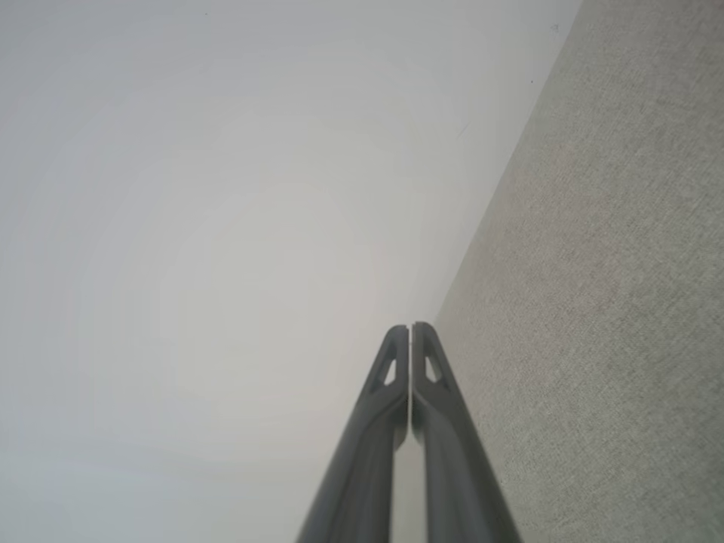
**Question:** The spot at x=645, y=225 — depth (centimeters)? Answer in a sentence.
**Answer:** In this image, the depth of the spot at x=645, y=225 is roughly 17.3 centimeters.

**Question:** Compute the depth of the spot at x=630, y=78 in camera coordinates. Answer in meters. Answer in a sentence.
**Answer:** From the viewpoint of this photo, the spot at x=630, y=78 is 0.213 meters away.

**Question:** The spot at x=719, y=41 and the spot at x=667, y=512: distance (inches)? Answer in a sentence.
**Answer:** Measured in 3D, the distance from the spot at x=719, y=41 to the spot at x=667, y=512 is 8.4 inches.

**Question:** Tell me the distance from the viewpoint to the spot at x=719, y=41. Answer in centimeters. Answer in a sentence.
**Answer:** The distance from the camera to the spot at x=719, y=41 is 15.1 centimeters.

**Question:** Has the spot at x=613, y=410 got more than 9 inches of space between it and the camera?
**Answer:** Nope

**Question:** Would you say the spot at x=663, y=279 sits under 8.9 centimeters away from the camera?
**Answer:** Nope

